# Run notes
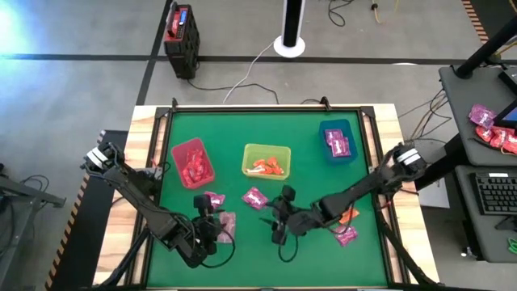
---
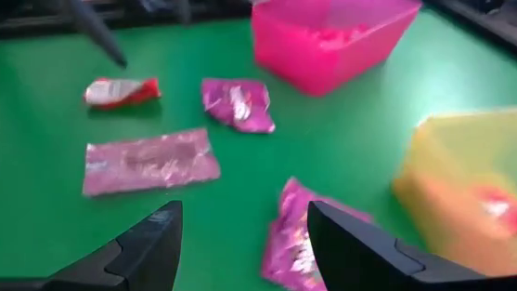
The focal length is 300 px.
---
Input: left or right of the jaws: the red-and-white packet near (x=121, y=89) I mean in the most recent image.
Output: Left.
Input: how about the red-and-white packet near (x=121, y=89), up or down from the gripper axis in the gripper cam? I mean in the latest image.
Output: Move the hand up.
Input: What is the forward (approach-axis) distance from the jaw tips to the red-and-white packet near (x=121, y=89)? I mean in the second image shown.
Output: Estimated 224mm.
